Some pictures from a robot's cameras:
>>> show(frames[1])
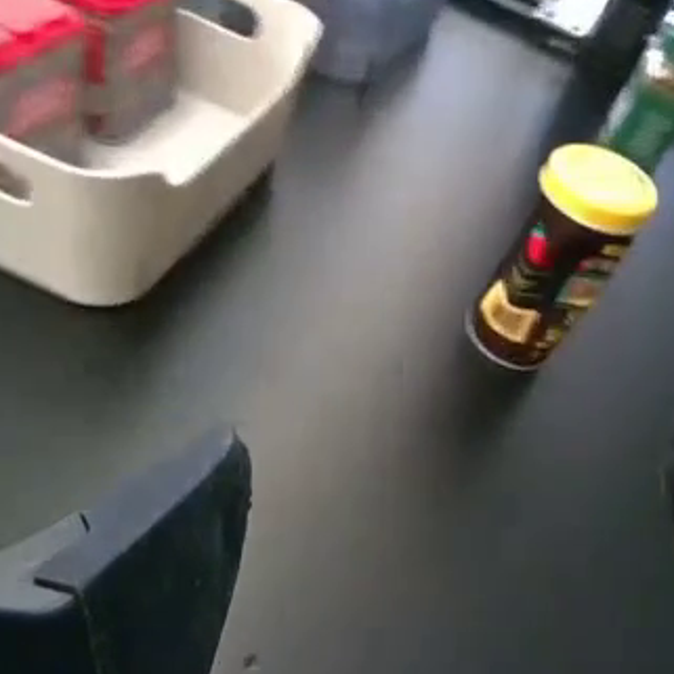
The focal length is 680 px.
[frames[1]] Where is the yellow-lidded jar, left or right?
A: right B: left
A

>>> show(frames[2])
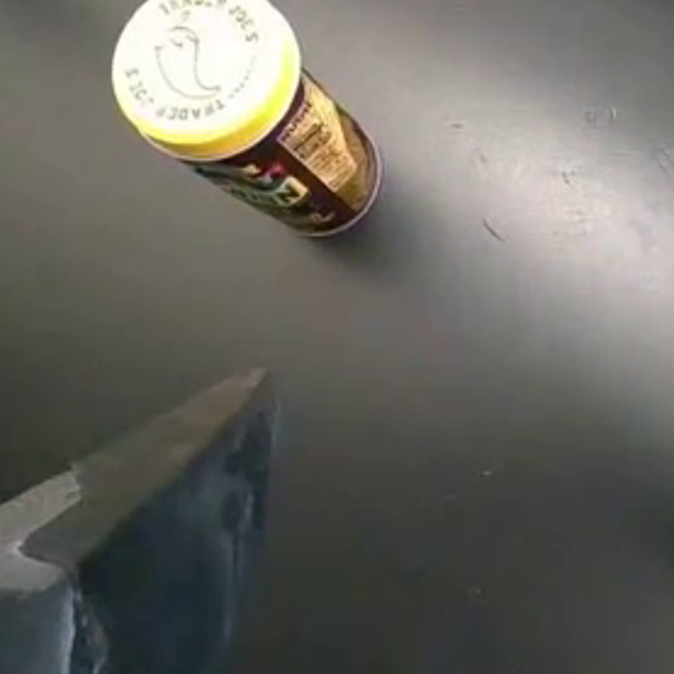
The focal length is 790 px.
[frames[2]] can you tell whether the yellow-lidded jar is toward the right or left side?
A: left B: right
A

